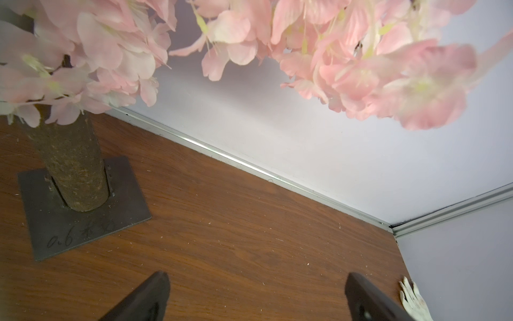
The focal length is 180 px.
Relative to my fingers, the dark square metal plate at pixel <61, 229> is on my left.
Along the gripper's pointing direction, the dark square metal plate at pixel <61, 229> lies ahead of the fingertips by 137 mm.
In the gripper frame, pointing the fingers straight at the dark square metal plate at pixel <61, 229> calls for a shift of 290 mm to the left and 105 mm down.
